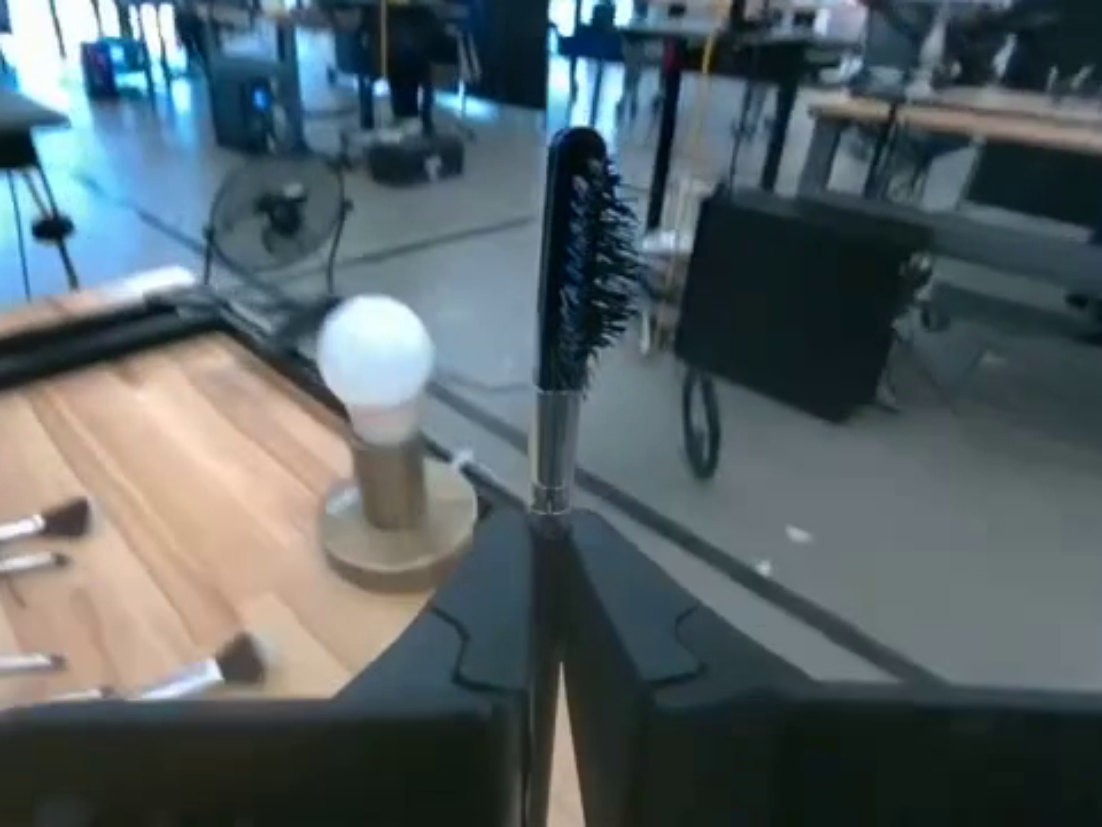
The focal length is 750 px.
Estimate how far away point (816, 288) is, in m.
2.167
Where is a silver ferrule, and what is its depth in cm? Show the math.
Position in the image: (556, 403)
Edges: (549, 512), (557, 391)
Size in the image = sqrt((557 - 549)^2 + (512 - 391)^2) = 121 px
Real size: about 1.7 cm
Distance from the camera = focal length * real size / size in the image = 750 * 1.7 / 121 = 10.5 cm
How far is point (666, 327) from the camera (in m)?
2.680
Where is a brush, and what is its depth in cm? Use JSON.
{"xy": [63, 520], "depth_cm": 45.4}
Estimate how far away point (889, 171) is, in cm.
248.6
